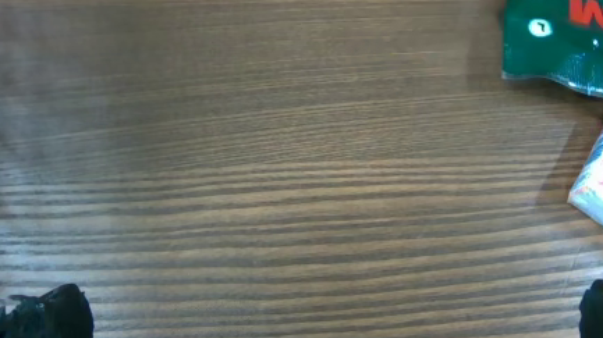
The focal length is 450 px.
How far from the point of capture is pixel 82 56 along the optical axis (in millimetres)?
269

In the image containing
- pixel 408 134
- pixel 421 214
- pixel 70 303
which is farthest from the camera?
pixel 408 134

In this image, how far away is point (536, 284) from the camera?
8.57 inches

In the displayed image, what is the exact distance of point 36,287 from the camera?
21.3 centimetres

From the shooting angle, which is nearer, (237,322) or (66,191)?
(237,322)

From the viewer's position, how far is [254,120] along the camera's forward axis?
254 mm

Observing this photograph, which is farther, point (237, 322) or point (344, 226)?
point (344, 226)

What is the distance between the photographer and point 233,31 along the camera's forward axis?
0.925 ft

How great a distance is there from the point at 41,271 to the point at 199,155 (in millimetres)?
87

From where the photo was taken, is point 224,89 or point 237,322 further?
point 224,89

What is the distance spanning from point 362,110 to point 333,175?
4.6 cm

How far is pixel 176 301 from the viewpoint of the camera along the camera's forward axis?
0.694 feet

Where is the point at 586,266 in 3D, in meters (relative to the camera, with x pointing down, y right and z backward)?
(0.051, 0.148, -0.222)

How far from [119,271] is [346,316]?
105 mm

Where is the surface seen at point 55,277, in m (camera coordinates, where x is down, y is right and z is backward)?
(0.048, -0.109, -0.215)

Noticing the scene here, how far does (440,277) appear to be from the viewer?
21.8 cm

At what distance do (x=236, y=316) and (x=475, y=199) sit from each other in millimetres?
135

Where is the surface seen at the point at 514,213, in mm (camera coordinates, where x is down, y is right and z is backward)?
(24, 115, -234)

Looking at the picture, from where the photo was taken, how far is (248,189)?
0.775 ft

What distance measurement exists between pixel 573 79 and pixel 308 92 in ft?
0.520

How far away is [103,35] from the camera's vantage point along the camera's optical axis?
0.908 feet

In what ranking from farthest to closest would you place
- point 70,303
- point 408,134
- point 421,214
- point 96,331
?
1. point 408,134
2. point 421,214
3. point 96,331
4. point 70,303

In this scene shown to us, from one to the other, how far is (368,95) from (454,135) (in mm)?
56
